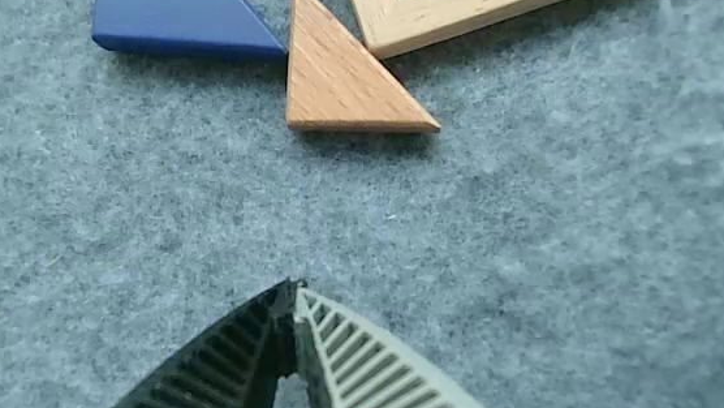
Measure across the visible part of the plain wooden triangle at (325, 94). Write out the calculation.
True span ≈ 2.3 cm
Opposite edges: (292, 127), (369, 52)
Span in the image = √((369 − 292)² + (127 − 52)²) = 107 px
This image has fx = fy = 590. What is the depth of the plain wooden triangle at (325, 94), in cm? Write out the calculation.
Depth = focal length × true span ÷ span in the image = 590 × 2.3 ÷ 107 = 12.7 cm
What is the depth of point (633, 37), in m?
0.131
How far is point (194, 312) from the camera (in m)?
0.139
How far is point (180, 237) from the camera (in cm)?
14.1
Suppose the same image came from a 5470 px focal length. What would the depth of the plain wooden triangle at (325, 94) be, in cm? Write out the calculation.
Depth = focal length × true span ÷ span in the image = 5470 × 2.3 ÷ 107 = 117.6 cm
